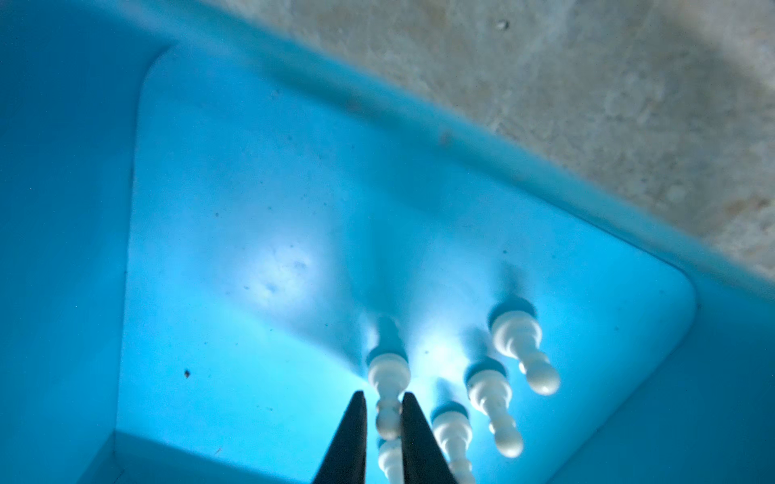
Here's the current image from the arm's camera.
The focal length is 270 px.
- does moving the white pawn at pixel (388,371) to the blue tray at pixel (63,210) mean bringing it closer to the camera or farther from the camera?
= closer
- Down or up in the picture: which way must the white pawn at pixel (388,371) go to end up at the blue tray at pixel (63,210)?
= up
- In this photo, is the gripper on the left or the right side of the blue tray at pixel (63,210)?
= right
- To reach the blue tray at pixel (63,210), does the white pawn at pixel (388,371) need to go left or right, judging by the image?
= left
